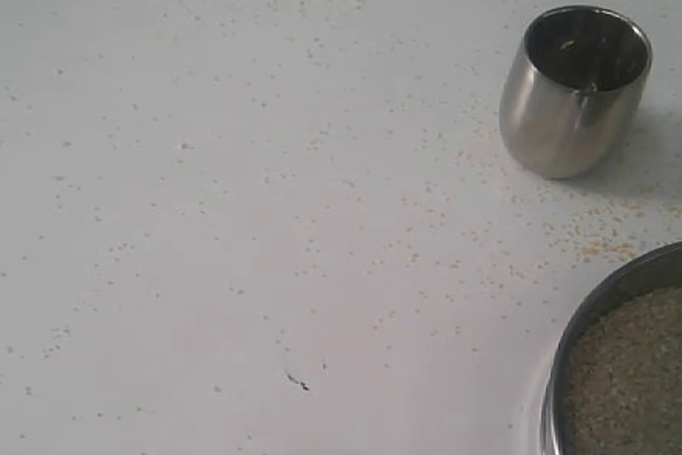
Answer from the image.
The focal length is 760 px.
For a 4 centimetres opening, is the small steel cup seen at (583, 61) narrow enough? Reply YES or NO. NO.
Guess how far the small steel cup seen at (583, 61) is from the lens. Round it. Write numbers in words. Forty-four centimetres.
